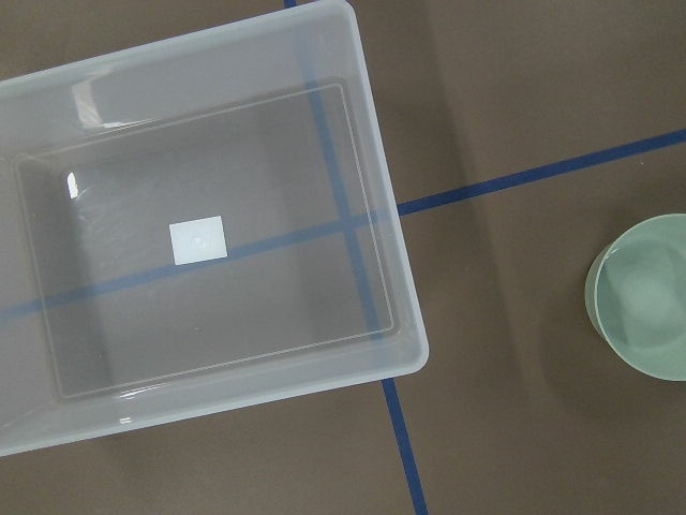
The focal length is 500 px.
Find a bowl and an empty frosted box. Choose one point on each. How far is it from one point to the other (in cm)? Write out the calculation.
Bowl: pixel (643, 311), depth ≈ 39.9 cm
Empty frosted box: pixel (203, 236), depth ≈ 41.9 cm
Offset in the image plane ≈ 36.4 cm
Depth offset = 41.9 − 39.9 = 2.0 cm
Straight-line distance = √(offset in the image plane² + depth offset²) = √(36.4² + 2.0²) = 36.5 cm
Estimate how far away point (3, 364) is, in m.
0.40
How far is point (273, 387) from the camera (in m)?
0.33
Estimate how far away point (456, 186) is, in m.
0.41
